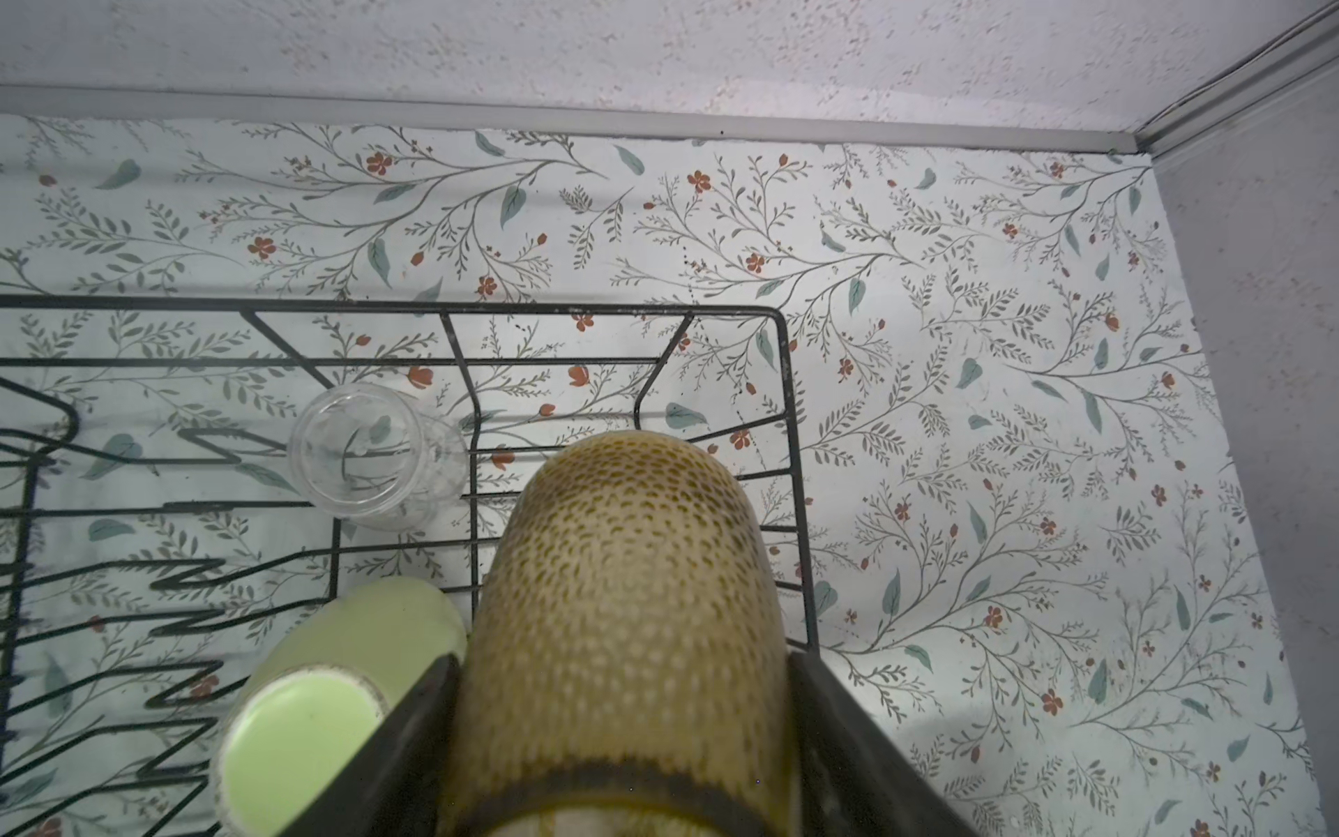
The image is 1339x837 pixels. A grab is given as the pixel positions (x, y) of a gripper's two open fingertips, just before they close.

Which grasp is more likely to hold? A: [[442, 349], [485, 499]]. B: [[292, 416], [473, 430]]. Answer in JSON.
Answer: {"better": "B", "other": "slips"}

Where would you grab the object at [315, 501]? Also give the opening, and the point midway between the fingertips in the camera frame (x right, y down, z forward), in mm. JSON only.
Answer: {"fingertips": [[348, 539], [411, 378]], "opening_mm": 79, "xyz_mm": [-124, 20, 236]}

